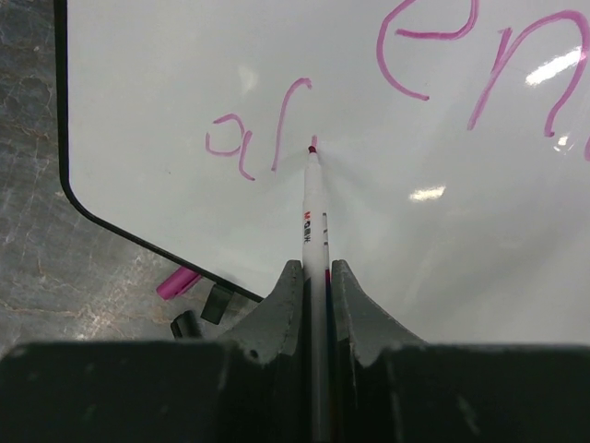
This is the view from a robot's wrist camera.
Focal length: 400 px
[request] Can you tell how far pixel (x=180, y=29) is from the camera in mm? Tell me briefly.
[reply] From the viewpoint of this photo, pixel (x=180, y=29) is 178 mm away.
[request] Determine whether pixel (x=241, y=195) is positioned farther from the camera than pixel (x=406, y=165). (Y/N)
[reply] Y
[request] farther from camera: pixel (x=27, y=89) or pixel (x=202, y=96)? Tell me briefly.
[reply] Of pixel (x=27, y=89) and pixel (x=202, y=96), the more distant from the viewpoint is pixel (x=27, y=89).
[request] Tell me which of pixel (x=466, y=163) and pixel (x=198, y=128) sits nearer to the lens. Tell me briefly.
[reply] Between pixel (x=198, y=128) and pixel (x=466, y=163), the nearer to the camera turns out to be pixel (x=466, y=163).
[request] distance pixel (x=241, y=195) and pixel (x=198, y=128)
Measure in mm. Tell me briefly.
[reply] Pixel (x=241, y=195) and pixel (x=198, y=128) are 40 mm apart.
